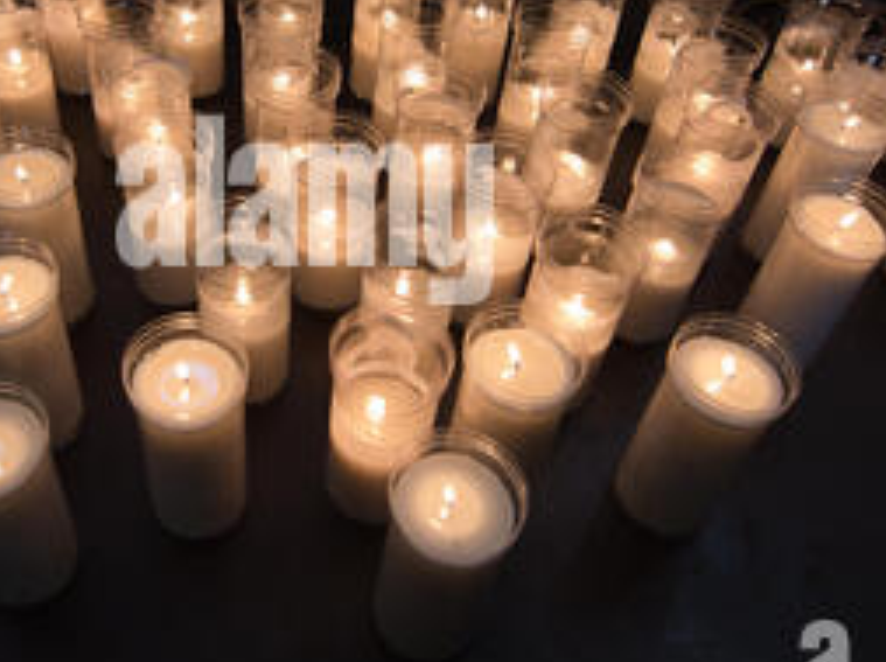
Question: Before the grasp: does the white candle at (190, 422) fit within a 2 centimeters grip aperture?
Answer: No.

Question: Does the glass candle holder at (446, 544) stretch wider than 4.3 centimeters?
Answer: Yes.

